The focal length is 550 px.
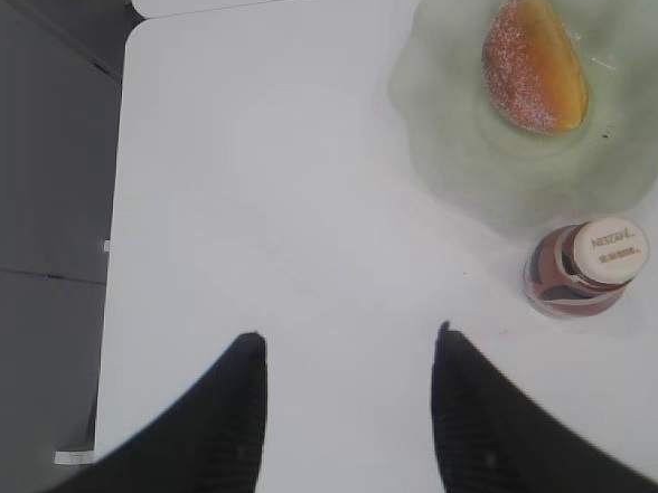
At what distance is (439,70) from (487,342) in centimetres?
22.0

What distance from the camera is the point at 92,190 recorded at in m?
1.150

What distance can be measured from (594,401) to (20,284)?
958mm

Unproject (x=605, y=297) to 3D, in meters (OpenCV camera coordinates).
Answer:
(0.155, 0.029, 0.310)

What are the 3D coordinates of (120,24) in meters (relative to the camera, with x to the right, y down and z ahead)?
(-0.435, -0.465, 1.151)

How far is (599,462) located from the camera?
0.240 feet

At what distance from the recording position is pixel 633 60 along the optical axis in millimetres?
411

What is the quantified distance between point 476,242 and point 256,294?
0.190 meters

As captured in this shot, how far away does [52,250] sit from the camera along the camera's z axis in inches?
42.13

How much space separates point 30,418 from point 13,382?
93 millimetres

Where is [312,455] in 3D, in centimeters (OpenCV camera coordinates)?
(-1.3, 16.6, 44.6)

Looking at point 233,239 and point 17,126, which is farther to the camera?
point 17,126

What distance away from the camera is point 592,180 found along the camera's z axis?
0.409 metres

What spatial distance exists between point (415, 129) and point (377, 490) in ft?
0.909

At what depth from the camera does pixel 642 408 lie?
39.2 cm

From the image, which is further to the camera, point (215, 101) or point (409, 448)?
point (215, 101)

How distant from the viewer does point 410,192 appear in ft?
1.504

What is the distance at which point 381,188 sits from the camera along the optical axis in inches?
18.32

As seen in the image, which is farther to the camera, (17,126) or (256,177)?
(17,126)

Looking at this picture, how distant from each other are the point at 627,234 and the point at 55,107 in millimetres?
1032

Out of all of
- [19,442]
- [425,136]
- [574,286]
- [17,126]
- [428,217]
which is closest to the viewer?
[574,286]

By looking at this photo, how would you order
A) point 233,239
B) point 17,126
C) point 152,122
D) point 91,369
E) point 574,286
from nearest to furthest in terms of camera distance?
point 574,286
point 233,239
point 152,122
point 17,126
point 91,369

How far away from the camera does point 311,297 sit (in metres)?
0.466
